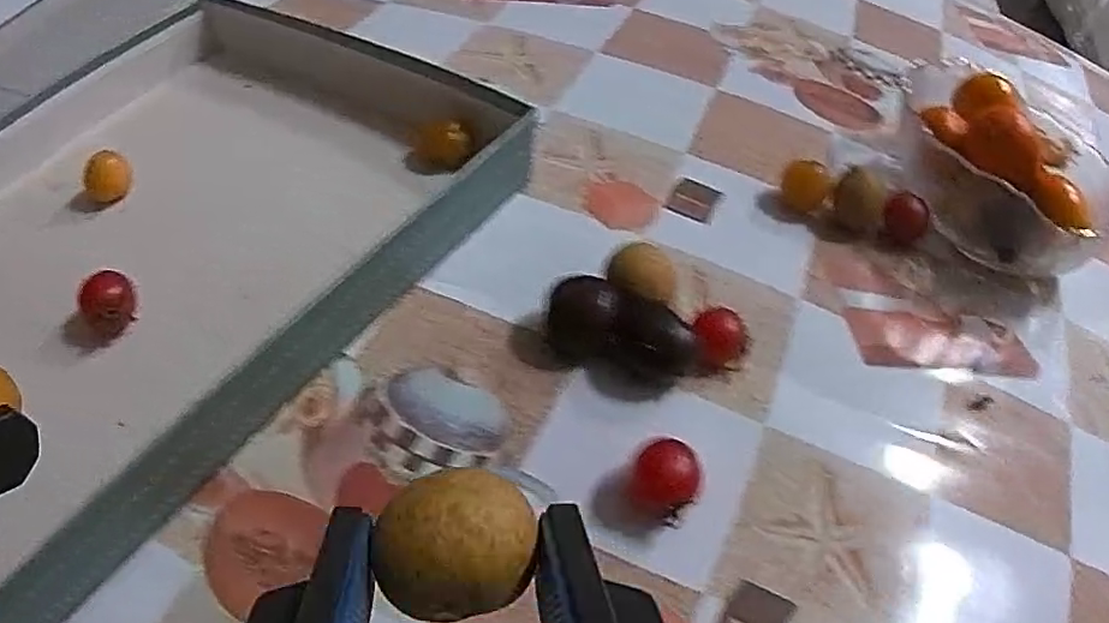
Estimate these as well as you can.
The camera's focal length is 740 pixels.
nearest pick (the red cherry tomato near (719, 330), the speckled tan fruit near (452, 552)) = The speckled tan fruit.
the speckled tan fruit near (452, 552) grip opening = 25 mm.
3D dist the red cherry tomato near (719, 330) to the speckled tan fruit near (452, 552) = 157 mm.
